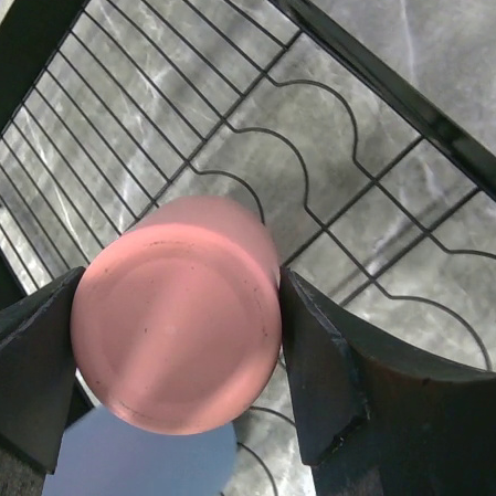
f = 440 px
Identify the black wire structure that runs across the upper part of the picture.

It is a black wire rack, like a dish drying rack.

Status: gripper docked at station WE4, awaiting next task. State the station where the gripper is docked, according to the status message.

The gripper is docked at station WE4.

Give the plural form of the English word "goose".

Geese

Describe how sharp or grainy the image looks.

The image looks fairly soft, with little fine detail.

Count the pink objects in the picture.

There is one pink object.

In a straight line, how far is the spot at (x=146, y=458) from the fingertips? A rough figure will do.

~4 inches

